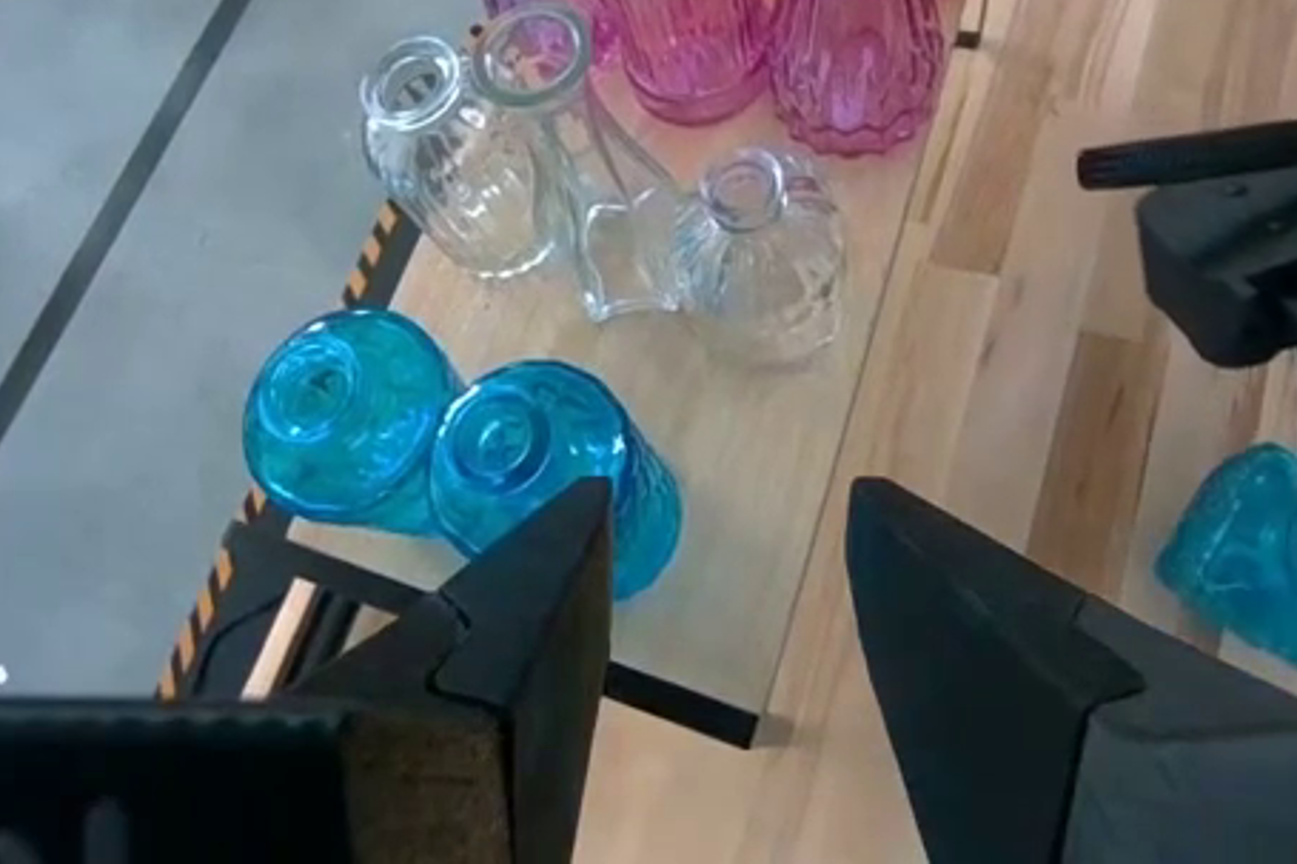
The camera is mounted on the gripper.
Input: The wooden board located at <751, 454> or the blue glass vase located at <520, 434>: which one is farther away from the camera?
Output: Given the wooden board located at <751, 454> and the blue glass vase located at <520, 434>, the farther one from the lens is the wooden board.
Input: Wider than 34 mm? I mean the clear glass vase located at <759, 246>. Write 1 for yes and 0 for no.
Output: 1
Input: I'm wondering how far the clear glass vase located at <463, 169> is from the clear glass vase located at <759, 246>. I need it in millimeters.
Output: The Euclidean distance from the clear glass vase located at <759, 246> to the clear glass vase located at <463, 169> measures 104 mm.
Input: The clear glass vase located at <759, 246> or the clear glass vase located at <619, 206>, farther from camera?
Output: In this photo, of the clear glass vase located at <759, 246> and the clear glass vase located at <619, 206>, the more distant one is the clear glass vase located at <619, 206>.
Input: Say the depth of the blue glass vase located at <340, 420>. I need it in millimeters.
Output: The blue glass vase located at <340, 420> has a depth from the camera of 275 mm.
